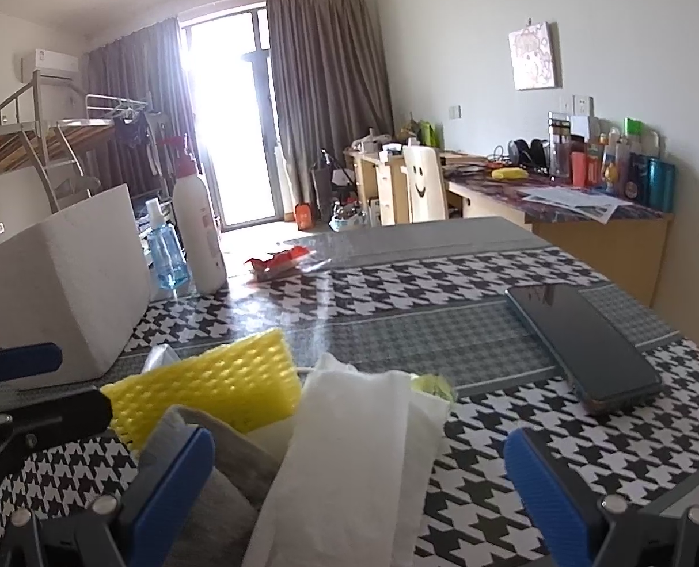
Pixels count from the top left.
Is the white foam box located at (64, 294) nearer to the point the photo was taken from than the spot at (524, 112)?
yes

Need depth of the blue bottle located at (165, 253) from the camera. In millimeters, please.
447mm

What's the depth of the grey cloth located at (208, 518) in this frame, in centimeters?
12cm

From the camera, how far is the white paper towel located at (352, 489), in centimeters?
13cm

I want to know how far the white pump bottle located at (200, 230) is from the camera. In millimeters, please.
391mm

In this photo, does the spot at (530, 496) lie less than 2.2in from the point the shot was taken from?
no

